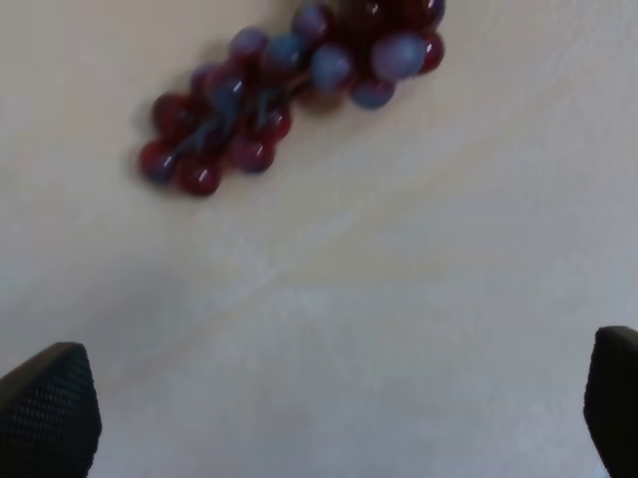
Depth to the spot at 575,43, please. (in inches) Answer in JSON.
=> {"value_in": 10.4}
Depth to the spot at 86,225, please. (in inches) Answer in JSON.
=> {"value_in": 10.5}
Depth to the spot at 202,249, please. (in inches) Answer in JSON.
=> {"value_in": 10.7}
